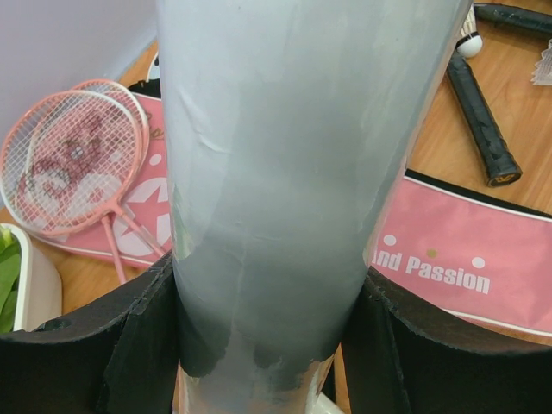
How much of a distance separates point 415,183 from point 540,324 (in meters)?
0.16

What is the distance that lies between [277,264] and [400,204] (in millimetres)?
315

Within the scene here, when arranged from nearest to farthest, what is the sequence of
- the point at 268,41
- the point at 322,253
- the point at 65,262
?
the point at 268,41 → the point at 322,253 → the point at 65,262

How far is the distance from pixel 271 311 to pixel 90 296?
41.9 centimetres

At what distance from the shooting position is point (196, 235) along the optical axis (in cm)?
8.5

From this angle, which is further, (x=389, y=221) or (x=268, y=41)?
(x=389, y=221)

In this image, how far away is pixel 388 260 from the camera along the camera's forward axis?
1.138 feet

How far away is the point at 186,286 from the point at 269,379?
0.122 feet

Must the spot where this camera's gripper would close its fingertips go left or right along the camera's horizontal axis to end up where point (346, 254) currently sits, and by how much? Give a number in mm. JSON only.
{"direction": "right", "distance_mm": 21}

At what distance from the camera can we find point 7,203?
18.70 inches

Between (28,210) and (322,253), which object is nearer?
(322,253)

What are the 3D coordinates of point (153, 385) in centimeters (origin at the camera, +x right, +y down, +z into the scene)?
(-3.1, 4.5, 9.3)

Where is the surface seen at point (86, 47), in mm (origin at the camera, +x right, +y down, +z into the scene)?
(-295, -248, 571)

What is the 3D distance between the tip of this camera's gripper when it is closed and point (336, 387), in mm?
236

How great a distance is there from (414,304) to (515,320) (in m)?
0.27

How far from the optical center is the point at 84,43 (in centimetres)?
56.7

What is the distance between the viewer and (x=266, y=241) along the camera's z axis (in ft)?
0.26

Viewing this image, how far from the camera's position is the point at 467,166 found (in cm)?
39.0

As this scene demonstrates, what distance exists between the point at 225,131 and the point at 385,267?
30.5 centimetres

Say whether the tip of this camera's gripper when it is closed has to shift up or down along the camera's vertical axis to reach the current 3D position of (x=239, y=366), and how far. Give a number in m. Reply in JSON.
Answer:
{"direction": "down", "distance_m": 0.026}

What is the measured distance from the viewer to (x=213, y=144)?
0.07 metres

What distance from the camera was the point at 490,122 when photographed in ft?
1.24

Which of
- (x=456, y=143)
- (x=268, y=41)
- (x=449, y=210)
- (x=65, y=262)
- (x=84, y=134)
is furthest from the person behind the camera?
(x=84, y=134)

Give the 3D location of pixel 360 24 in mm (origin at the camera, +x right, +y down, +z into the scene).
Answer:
(13, -27, 56)

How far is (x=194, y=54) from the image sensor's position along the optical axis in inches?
2.52

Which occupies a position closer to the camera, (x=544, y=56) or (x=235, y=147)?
(x=235, y=147)

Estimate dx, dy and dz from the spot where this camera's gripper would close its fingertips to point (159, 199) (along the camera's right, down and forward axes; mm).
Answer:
(-134, -27, 291)
